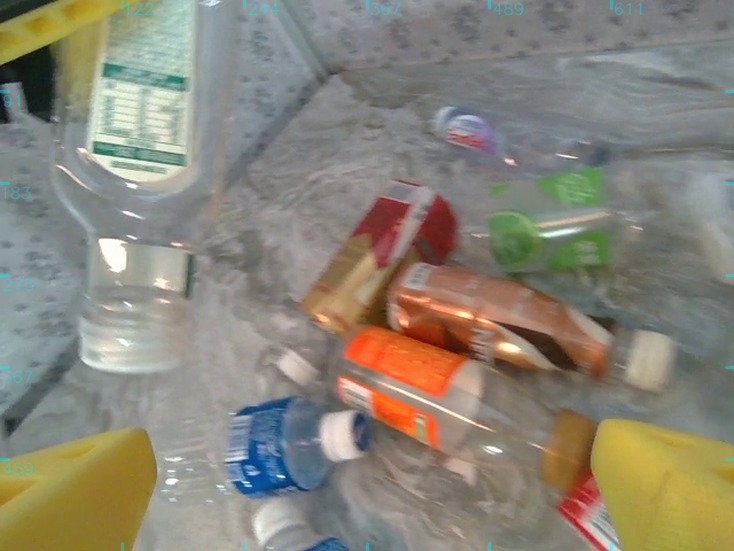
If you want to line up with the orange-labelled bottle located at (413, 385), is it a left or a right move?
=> I'd say right.
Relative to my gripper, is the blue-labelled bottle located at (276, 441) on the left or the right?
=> The answer is left.
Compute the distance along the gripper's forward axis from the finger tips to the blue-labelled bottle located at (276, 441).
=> Around 14.2 centimetres forward.
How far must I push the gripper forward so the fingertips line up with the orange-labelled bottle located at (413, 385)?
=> Roughly 13.9 centimetres ahead of the tips.
